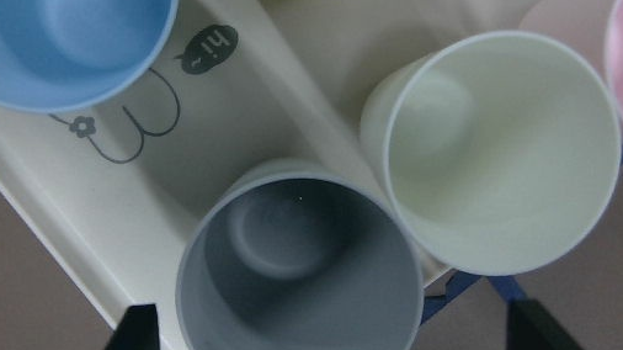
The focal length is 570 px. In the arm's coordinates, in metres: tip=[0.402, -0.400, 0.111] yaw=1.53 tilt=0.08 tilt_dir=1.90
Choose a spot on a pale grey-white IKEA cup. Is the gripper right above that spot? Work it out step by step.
Pale grey-white IKEA cup: at (491, 138)
Going straight down, the gripper lands at: (296, 215)
Offset right in the image ≈ 0.087 m
Offset up in the image ≈ 0.037 m
Image right, in the arm's axes = (cos(yaw), sin(yaw)) = (cos(1.53), sin(1.53)) = (0.041, 0.999)
Image up, in the arm's axes = (-sin(yaw), cos(yaw)) = (-0.999, 0.041)
Move = offset right × image right + offset up × image up = 0.087 × (0.041, 0.999) + 0.037 × (-0.999, 0.041) = (-0.033, 0.088) m
Target = tip + move = (0.402, -0.400) + (-0.033, 0.088) = (0.369, -0.312) m
Length of the move = √((-0.033)² + 0.088²) = 0.094 m
Lined up (within 0.02 m)? 0.094 ≥ 0.02, so no
